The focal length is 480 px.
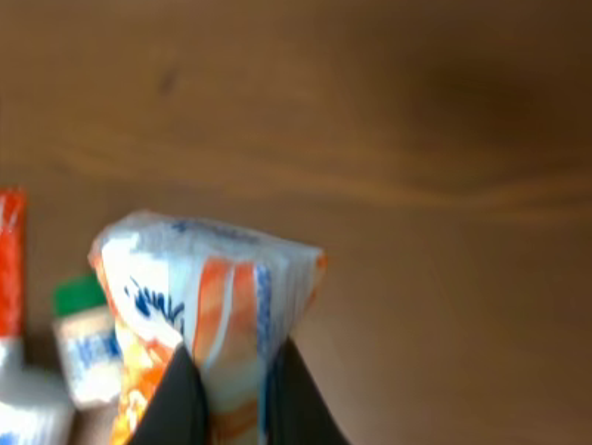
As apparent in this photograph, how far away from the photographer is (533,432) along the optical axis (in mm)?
345

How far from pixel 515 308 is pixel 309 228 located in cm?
15.1

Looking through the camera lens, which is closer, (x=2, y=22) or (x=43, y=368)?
(x=43, y=368)

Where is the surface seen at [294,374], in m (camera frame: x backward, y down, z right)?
(-0.078, 0.024, 0.000)

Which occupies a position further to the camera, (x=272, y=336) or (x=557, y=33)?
(x=557, y=33)

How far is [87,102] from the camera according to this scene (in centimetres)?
38.5

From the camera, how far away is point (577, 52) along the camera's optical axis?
1.209 feet

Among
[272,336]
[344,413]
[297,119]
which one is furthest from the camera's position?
[297,119]

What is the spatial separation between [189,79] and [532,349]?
1.049 feet

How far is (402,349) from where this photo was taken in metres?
0.354

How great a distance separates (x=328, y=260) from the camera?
362 mm

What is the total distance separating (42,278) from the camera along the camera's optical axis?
14.64 inches

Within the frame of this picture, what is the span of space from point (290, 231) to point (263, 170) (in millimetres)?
51

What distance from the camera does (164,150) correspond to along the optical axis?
377 mm

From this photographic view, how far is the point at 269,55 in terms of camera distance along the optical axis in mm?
381

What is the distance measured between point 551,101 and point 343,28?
15.9cm

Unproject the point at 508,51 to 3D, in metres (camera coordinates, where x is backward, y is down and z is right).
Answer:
(-0.371, -0.126, 0.155)

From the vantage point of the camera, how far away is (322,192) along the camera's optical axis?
1.205 feet

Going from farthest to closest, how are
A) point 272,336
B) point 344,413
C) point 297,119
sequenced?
point 297,119
point 344,413
point 272,336

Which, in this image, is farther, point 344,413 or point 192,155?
point 192,155

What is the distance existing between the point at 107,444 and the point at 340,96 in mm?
322

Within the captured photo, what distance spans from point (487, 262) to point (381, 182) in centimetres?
9.1

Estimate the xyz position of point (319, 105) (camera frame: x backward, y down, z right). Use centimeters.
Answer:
(-37.4, -9.0, 1.7)
